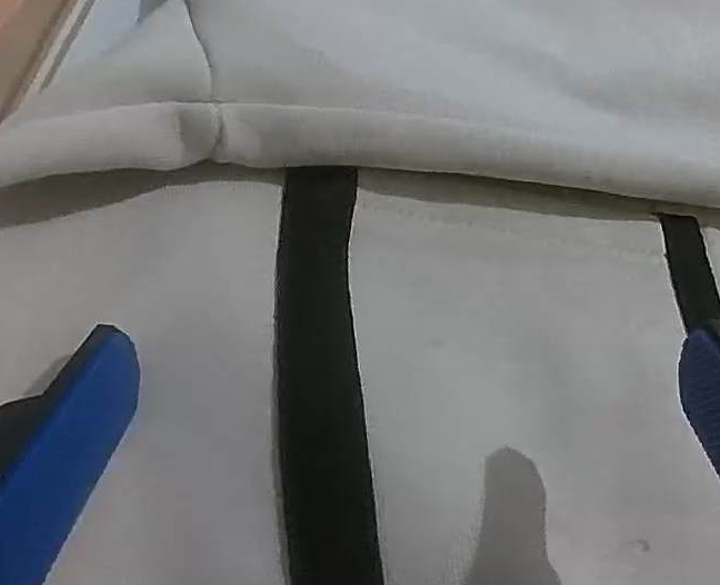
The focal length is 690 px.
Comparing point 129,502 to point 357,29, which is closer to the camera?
point 129,502

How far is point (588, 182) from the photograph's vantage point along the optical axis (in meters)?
0.174

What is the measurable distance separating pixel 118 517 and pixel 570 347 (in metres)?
0.102

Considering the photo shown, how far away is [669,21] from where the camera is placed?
0.779 ft

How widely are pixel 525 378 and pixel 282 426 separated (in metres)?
0.054

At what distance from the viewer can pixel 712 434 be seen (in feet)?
0.325

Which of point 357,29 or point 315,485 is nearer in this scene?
point 315,485

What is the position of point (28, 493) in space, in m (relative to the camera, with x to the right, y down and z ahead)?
(-0.042, 0.028, 0.079)

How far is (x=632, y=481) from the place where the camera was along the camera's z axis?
0.443 feet

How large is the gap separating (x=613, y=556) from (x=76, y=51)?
17.1 cm

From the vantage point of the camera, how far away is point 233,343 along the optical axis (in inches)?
4.90

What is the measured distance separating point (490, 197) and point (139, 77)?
0.293 feet

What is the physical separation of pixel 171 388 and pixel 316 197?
5.7 centimetres

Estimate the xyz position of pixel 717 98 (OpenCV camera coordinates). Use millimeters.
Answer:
(125, -64, 209)

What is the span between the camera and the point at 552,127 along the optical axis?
17.2 centimetres

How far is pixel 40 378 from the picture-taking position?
111 mm

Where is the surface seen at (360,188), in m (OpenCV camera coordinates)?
(0.000, -0.024, 0.157)

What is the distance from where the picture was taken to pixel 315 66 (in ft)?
0.508

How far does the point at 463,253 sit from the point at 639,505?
70 millimetres

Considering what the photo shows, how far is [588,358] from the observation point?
15.0cm

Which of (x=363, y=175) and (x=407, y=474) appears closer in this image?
(x=407, y=474)

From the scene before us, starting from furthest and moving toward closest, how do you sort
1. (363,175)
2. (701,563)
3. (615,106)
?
(615,106)
(363,175)
(701,563)

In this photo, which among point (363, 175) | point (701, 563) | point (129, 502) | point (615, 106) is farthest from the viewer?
point (615, 106)
